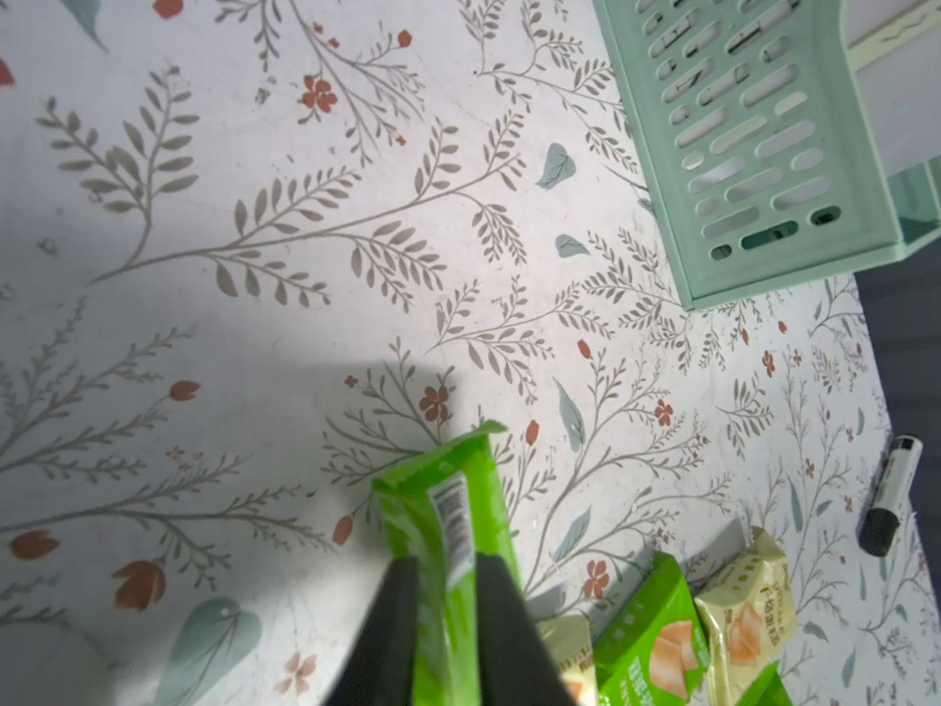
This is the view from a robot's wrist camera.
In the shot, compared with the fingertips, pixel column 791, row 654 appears lower.
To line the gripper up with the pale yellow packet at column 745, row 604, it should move 15cm right and 10cm down.
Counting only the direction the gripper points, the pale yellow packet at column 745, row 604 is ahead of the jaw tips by 6cm.
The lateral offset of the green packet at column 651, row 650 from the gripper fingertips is 9cm right.
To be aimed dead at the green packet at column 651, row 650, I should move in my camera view down.
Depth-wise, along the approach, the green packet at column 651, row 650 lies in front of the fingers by 3cm.
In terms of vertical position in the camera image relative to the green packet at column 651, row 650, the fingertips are further up.
